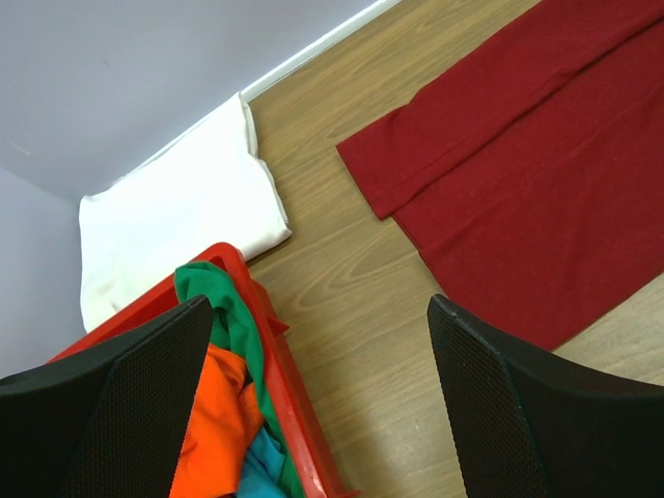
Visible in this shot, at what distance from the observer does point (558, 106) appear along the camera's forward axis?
0.358m

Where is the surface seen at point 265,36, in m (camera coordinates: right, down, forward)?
(-0.090, -0.281, 0.522)

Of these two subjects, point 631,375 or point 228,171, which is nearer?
point 631,375

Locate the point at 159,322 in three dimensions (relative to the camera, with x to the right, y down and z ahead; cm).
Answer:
(-5.0, 1.9, 11.5)

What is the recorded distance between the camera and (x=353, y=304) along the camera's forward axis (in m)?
0.365

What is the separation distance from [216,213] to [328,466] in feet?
0.920

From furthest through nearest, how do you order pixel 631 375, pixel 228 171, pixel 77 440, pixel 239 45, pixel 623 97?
pixel 239 45 → pixel 228 171 → pixel 623 97 → pixel 631 375 → pixel 77 440

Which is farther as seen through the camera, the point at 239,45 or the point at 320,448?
the point at 239,45

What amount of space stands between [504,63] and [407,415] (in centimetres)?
33.9

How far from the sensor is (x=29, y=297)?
48.7 centimetres

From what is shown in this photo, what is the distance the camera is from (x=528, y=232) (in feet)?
1.063

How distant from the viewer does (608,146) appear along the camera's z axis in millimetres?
326

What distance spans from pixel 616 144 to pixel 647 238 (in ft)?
0.276

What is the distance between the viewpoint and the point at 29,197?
1.847 feet

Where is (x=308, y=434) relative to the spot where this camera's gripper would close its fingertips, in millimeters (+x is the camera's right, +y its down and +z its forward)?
(-11, 99, 115)

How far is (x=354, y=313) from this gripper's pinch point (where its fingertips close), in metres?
0.216

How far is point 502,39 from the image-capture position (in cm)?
40.4

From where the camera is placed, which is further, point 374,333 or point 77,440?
point 374,333

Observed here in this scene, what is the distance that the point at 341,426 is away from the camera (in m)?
0.326

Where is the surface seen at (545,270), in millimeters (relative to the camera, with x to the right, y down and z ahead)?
(161, 12, 308)

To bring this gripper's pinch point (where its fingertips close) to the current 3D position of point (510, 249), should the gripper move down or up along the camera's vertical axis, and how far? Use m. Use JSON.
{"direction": "up", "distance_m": 0.022}

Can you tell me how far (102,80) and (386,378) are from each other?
1.612 ft

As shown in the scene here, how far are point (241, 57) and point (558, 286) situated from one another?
470mm

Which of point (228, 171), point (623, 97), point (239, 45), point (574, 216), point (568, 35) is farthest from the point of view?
point (239, 45)

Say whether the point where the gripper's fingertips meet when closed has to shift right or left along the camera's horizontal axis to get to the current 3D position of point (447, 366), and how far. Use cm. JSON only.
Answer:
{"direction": "right", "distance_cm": 4.2}

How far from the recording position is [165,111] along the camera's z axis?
56.2cm

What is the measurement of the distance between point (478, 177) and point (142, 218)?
38.8 cm
